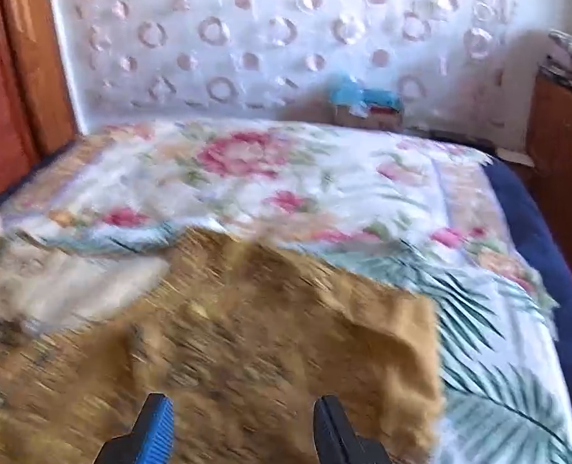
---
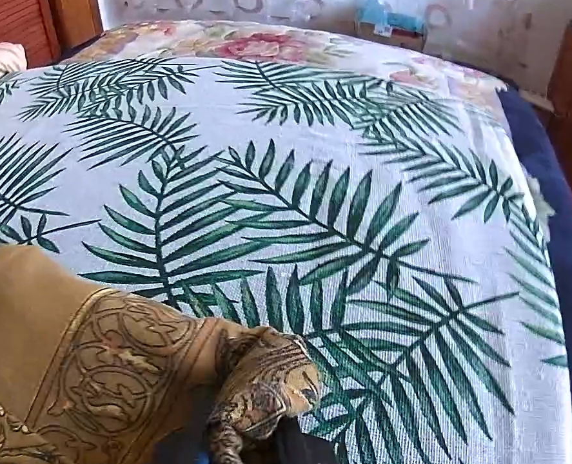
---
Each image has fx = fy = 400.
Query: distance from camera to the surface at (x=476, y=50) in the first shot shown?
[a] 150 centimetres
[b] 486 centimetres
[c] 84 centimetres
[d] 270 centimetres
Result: a
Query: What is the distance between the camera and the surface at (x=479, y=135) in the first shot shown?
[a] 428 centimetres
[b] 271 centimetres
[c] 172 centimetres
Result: c
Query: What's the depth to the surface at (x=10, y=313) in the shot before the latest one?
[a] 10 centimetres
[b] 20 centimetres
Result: b
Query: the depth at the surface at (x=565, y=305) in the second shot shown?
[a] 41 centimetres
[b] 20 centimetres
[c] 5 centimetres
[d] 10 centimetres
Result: a
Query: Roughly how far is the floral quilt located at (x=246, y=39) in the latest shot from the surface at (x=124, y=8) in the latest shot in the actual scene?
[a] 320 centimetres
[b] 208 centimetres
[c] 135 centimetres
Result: c
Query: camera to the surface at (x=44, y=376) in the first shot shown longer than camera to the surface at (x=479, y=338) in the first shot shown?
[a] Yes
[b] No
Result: b
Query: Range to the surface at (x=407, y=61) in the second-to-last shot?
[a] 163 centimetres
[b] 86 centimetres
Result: a
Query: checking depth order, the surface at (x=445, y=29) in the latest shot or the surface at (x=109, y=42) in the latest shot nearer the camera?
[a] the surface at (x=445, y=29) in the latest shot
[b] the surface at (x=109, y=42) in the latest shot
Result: b
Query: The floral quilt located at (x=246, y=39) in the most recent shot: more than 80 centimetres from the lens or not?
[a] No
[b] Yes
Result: b
